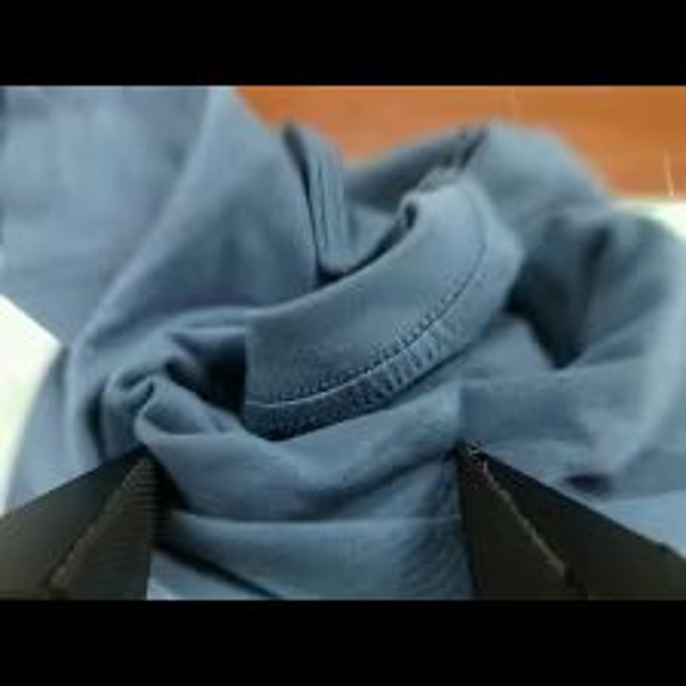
If I'm looking through this camera, how far away is the spot at pixel [485, 108]?
Answer: 26.8 cm
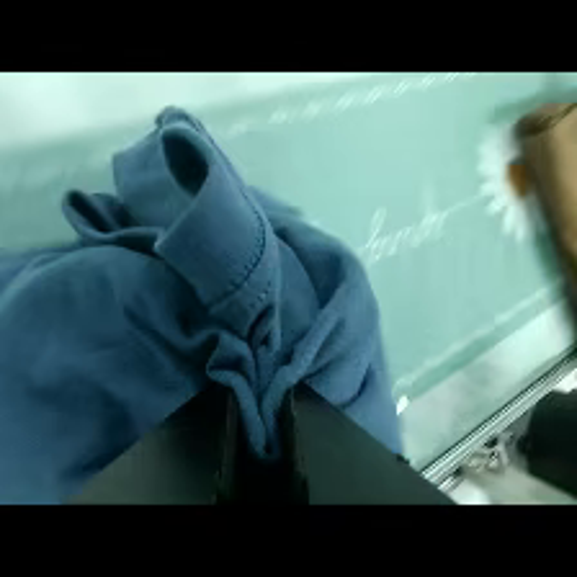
If I'm looking through this camera, how far away is the spot at pixel [27, 94]?
Answer: 33.4 cm
